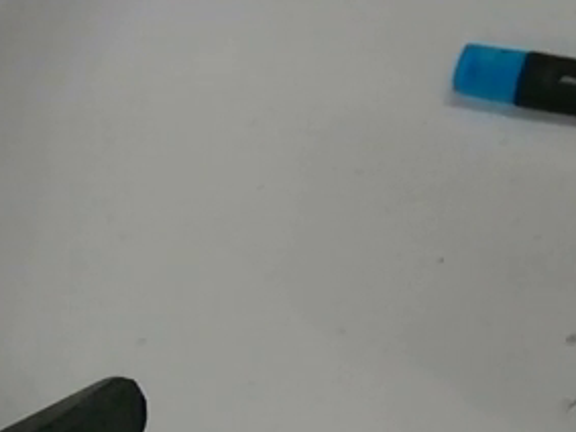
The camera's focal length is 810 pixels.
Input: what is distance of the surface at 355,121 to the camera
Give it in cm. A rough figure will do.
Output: 41 cm
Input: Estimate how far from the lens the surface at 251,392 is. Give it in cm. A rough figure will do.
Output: 38 cm
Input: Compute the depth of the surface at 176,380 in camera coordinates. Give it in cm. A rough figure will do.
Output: 41 cm
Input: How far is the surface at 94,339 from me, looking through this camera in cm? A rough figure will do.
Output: 44 cm
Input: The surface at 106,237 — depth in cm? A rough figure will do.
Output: 46 cm
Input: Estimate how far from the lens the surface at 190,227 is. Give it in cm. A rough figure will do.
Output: 44 cm
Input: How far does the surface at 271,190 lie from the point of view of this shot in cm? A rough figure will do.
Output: 42 cm
